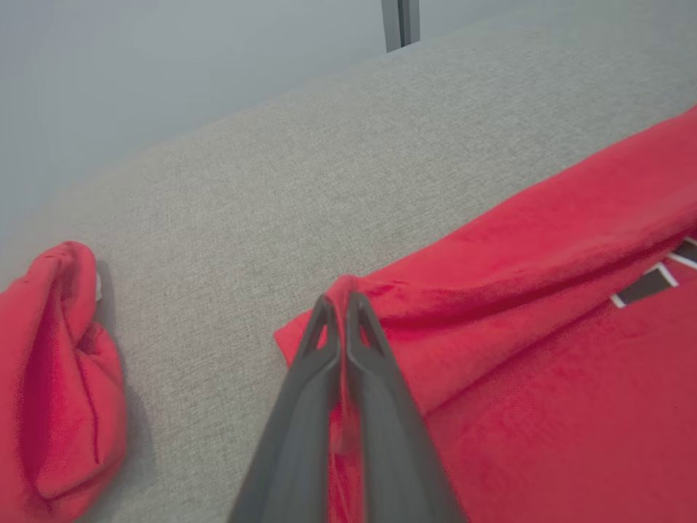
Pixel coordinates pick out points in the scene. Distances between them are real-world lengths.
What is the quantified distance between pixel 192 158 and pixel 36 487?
25.1 cm

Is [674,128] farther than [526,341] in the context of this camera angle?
Yes

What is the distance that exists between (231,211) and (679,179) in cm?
24.6

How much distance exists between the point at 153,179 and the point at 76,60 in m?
0.392

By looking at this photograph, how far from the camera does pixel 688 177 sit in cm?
16.8

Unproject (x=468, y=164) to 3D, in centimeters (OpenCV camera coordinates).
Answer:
(7.0, -5.7, 21.0)

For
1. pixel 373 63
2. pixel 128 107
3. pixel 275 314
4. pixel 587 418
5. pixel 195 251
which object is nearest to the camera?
pixel 587 418

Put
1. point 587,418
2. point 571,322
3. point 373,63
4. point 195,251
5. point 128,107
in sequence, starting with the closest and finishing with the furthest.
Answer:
point 587,418 → point 571,322 → point 195,251 → point 373,63 → point 128,107

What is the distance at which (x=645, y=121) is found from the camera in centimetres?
20.3

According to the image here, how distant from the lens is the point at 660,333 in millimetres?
133

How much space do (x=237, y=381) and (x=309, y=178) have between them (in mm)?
136

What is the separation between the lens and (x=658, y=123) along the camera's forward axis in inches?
7.90

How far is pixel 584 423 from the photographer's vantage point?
0.117 meters

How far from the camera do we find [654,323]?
5.34 inches

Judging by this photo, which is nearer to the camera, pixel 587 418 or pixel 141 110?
pixel 587 418

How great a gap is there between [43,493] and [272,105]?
32.8cm

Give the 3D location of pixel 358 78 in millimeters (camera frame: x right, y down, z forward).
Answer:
(9, -167, 332)

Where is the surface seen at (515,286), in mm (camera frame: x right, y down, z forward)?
(68, 10, 145)

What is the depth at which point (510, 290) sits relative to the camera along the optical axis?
145 mm

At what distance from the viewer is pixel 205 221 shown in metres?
0.233

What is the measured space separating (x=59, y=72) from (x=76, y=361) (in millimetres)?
571

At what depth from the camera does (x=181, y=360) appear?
170 millimetres
